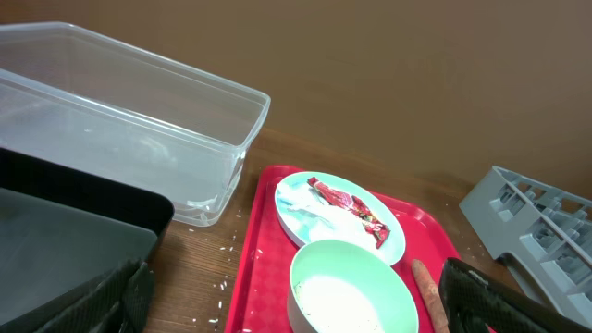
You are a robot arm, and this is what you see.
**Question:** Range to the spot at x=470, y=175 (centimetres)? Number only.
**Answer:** 66.9

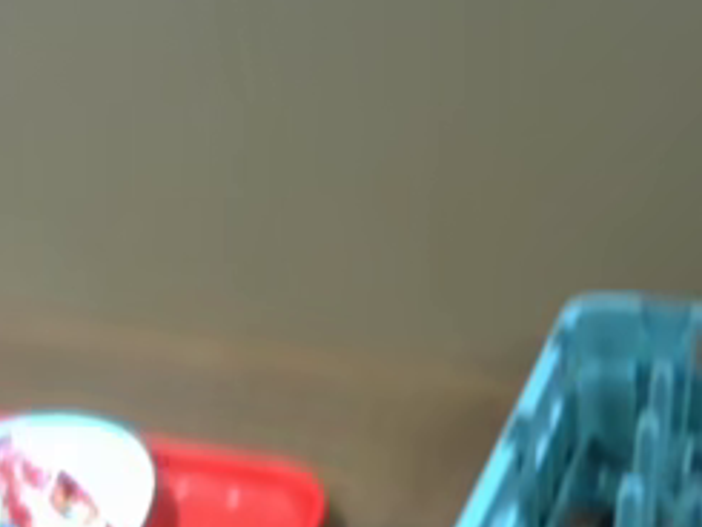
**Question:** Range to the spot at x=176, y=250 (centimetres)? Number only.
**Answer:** 74.0

